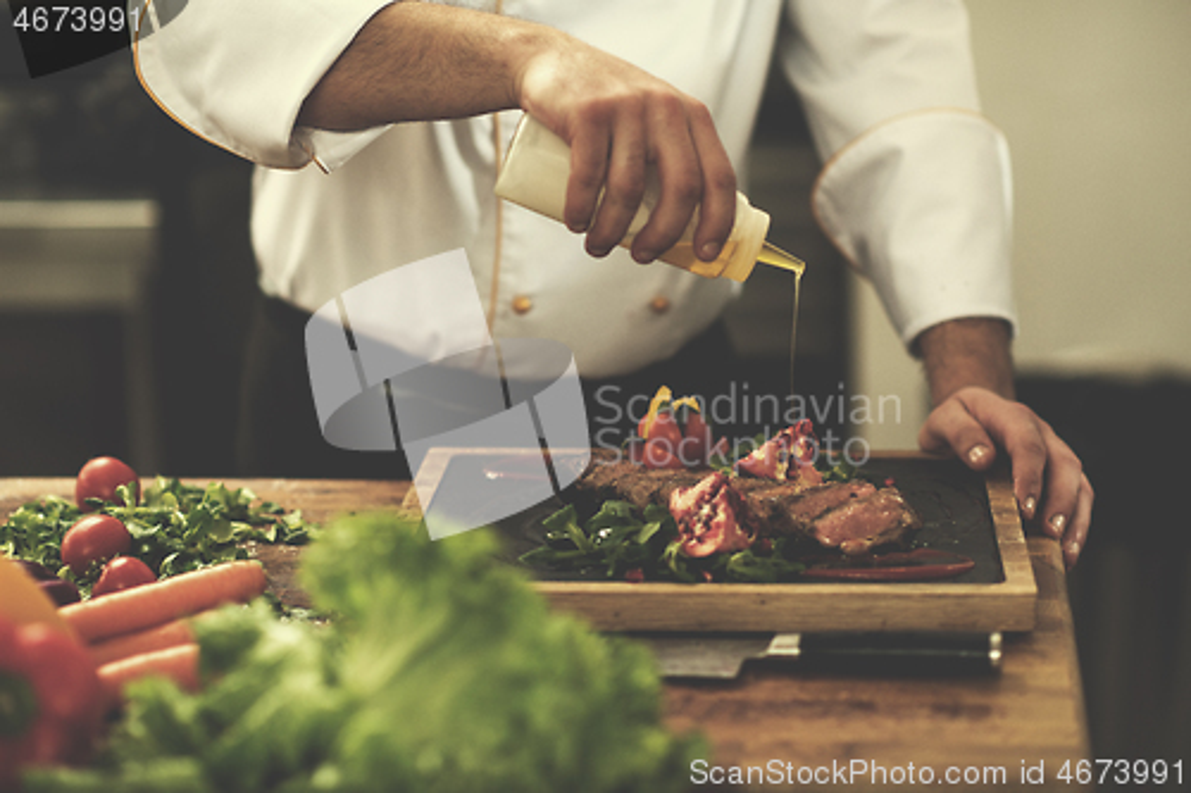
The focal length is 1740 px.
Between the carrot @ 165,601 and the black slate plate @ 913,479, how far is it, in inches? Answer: 21
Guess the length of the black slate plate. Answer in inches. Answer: 14
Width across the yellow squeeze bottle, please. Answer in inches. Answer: 2
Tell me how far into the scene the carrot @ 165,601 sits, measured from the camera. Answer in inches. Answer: 37
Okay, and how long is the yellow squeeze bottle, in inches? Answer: 7
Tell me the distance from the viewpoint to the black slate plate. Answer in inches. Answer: 47
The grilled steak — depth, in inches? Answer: 42
